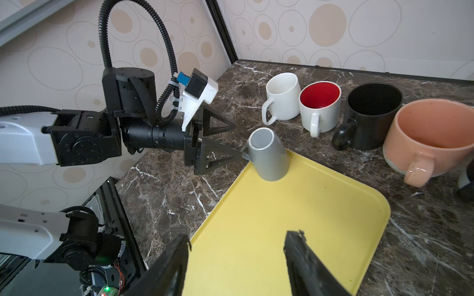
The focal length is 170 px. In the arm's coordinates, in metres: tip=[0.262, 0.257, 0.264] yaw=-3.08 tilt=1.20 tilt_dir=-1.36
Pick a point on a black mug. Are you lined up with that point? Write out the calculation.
Black mug: at (374, 100)
Where the gripper would land if lowered vertically: (292, 275)
Error right in the picture ≈ 0.221 m
Error up in the picture ≈ 0.247 m
Picture right, in the arm's axes = (cos(yaw), sin(yaw)) = (cos(-3.08), sin(-3.08)) = (-0.998, -0.062)
Picture up, in the arm's axes = (-sin(yaw), cos(yaw)) = (0.062, -0.998)
Move = error right × picture right + error up × picture up = 0.221 × (-0.998, -0.062) + 0.247 × (0.062, -0.998) = (-0.205, -0.260) m
Target = tip + move = (0.262, 0.257) + (-0.205, -0.260) = (0.057, -0.003) m
Distance to move = √((-0.205)² + (-0.260)²) = 0.331 m
Lined up (within 0.02 m)? 0.331 ≥ 0.02, so no
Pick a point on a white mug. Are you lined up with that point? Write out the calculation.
White mug: at (320, 97)
Where the gripper would land if lowered vertically: (292, 275)
Error right in the picture ≈ 0.144 m
Error up in the picture ≈ 0.318 m
Picture right, in the arm's axes = (cos(yaw), sin(yaw)) = (cos(-3.08), sin(-3.08)) = (-0.998, -0.062)
Picture up, in the arm's axes = (-sin(yaw), cos(yaw)) = (0.062, -0.998)
Move = error right × picture right + error up × picture up = 0.144 × (-0.998, -0.062) + 0.318 × (0.062, -0.998) = (-0.124, -0.326) m
Target = tip + move = (0.262, 0.257) + (-0.124, -0.326) = (0.138, -0.069) m
Distance to move = √((-0.124)² + (-0.326)²) = 0.349 m
Lined up (within 0.02 m)? 0.349 ≥ 0.02, so no
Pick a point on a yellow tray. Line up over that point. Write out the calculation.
Yellow tray: at (318, 201)
Where the gripper would land if lowered vertically: (292, 275)
Error right in the picture ≈ 0.074 m
Error up in the picture ≈ 0.105 m
Picture right, in the arm's axes = (cos(yaw), sin(yaw)) = (cos(-3.08), sin(-3.08)) = (-0.998, -0.062)
Picture up, in the arm's axes = (-sin(yaw), cos(yaw)) = (0.062, -0.998)
Move = error right × picture right + error up × picture up = 0.074 × (-0.998, -0.062) + 0.105 × (0.062, -0.998) = (-0.067, -0.109) m
Target = tip + move = (0.262, 0.257) + (-0.067, -0.109) = (0.195, 0.148) m
Distance to move = √((-0.067)² + (-0.109)²) = 0.128 m
Lined up to begin with (within 0.02 m)? 0.128 ≥ 0.02, so no
